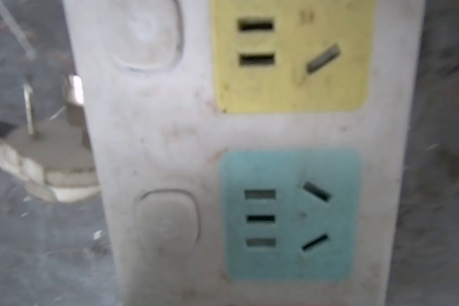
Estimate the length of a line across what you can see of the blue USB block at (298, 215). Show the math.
True size ≈ 3.3 cm
Edge pixels: (223, 215), (356, 215)
Apparent size = 356 − 223 = 133 px
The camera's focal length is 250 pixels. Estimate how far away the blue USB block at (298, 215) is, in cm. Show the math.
Distance = focal length × true size / apparent size = 250 × 3.3 / 133 = 6.2 cm
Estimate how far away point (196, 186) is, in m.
0.061
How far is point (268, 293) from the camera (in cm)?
6.8
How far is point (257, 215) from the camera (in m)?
0.063
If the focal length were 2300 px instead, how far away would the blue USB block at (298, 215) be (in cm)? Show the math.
Distance = focal length × true size / apparent size = 2300 × 3.3 / 133 = 57.1 cm
